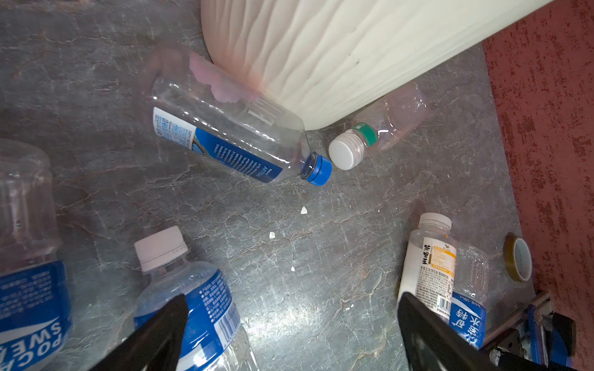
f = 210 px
hey which is further back, the spot at pixel (341, 126) or the grey marbled floor at (319, 258)
(1) the spot at pixel (341, 126) (2) the grey marbled floor at (319, 258)
(1) the spot at pixel (341, 126)
How far does the spot at pixel (42, 94) lie from the point of view of this shot?
(1) 10.8 in (2) 6.5 in
(2) 6.5 in
Find the depth of the spot at pixel (209, 210).
(1) 4.3 in (2) 8.2 in
(2) 8.2 in
Tell me the distance from the viewpoint to the spot at pixel (375, 328).
(1) 5.3 in (2) 11.1 in (3) 23.5 in
(2) 11.1 in
